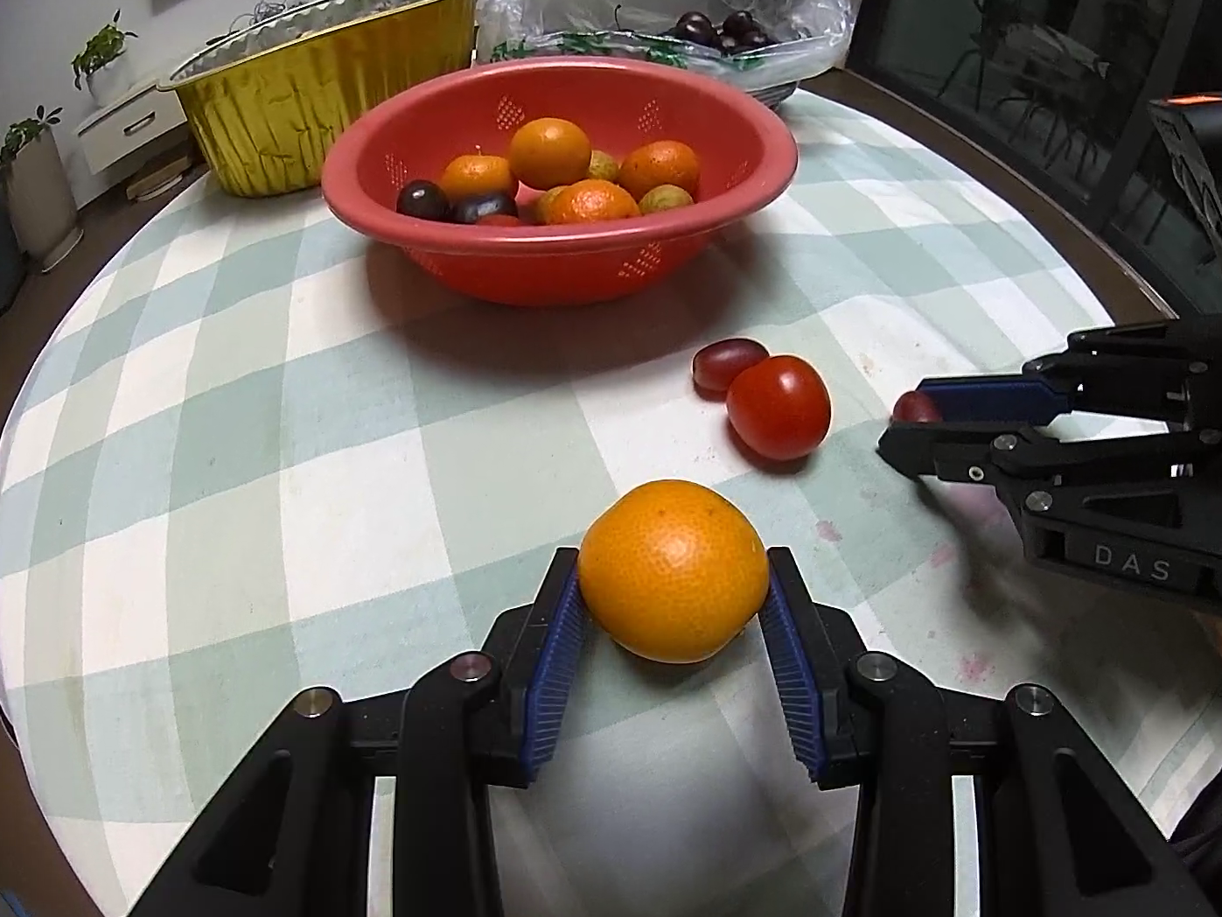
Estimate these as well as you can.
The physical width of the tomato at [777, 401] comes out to 30 mm.
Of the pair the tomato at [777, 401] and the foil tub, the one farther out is the foil tub.
